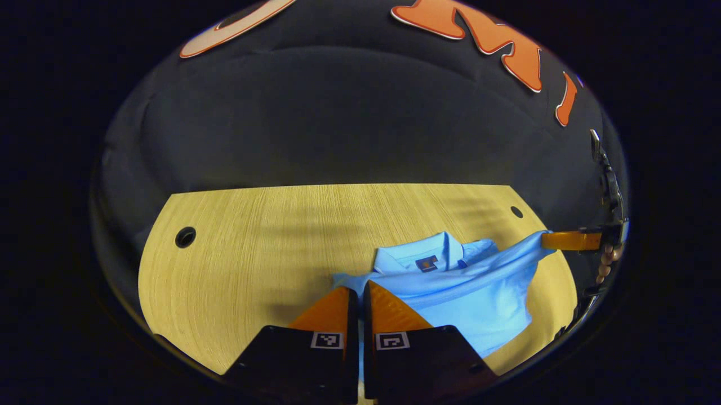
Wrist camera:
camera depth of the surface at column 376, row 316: 0.088 meters
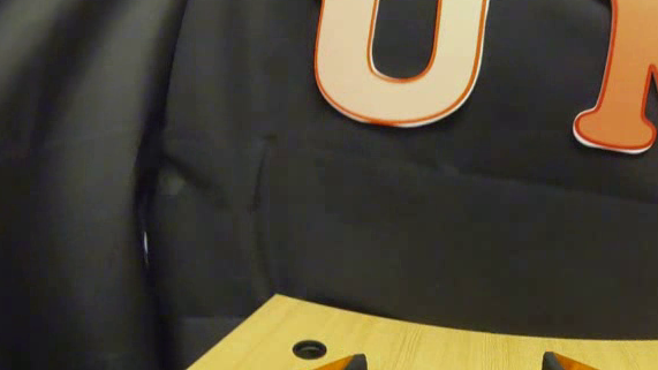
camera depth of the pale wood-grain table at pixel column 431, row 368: 0.477 meters
